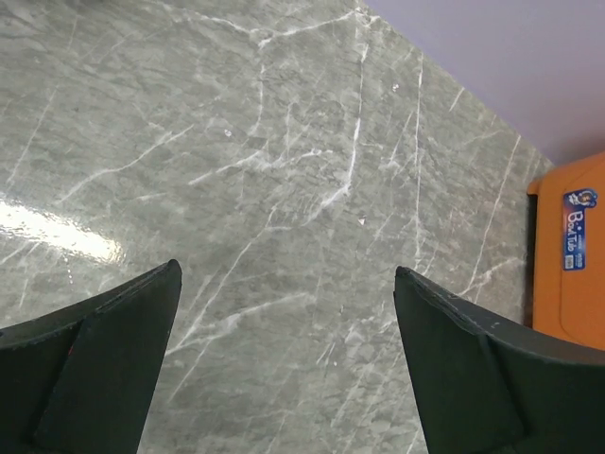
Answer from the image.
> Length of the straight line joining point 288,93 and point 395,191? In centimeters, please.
18 centimeters
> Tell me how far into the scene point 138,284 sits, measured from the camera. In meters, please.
0.12 meters
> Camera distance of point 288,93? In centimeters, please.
40 centimeters
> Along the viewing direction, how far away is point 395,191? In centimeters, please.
46 centimeters
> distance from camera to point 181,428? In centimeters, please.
30 centimeters
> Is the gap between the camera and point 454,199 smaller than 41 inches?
yes
